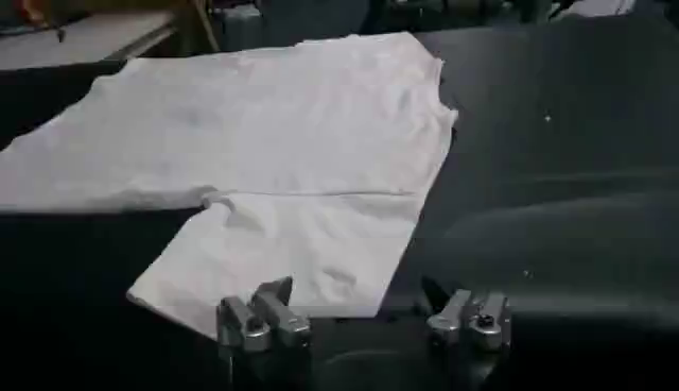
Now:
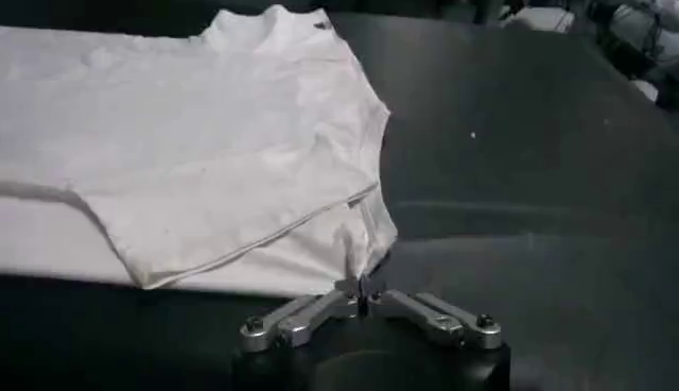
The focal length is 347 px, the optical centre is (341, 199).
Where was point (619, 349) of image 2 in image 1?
out of view
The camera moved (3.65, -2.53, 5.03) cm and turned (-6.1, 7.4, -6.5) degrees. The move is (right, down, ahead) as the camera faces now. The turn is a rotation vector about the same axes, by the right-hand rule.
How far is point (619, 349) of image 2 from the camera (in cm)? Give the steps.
Match in image 1: out of view, so can't triangulate
Estimated depth: about 21.3 cm
